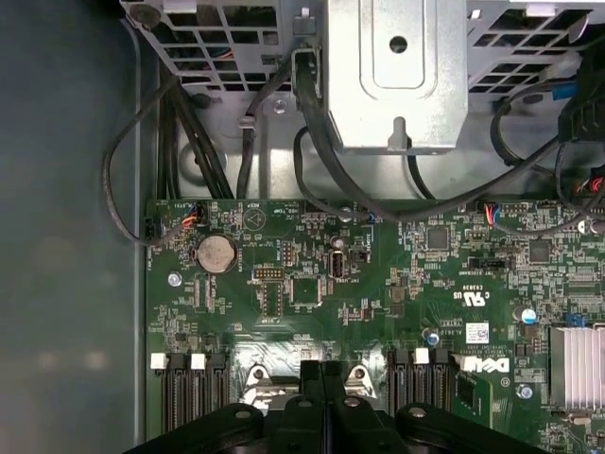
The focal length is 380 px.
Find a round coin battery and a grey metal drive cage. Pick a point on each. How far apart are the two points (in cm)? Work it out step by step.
Round coin battery: at (215, 254), depth ≈ 20.2 cm
Grey metal drive cage: at (397, 76), depth ≈ 12.8 cm
Offset across the image ≈ 10.3 cm
Depth offset = 20.2 − 12.8 = 7.4 cm
Distance = √(offset across the image² + depth offset²) = √(10.3² + 7.4²) = 12.7 cm
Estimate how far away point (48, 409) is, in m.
0.130
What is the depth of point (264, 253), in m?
0.208
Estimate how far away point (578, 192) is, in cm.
20.6
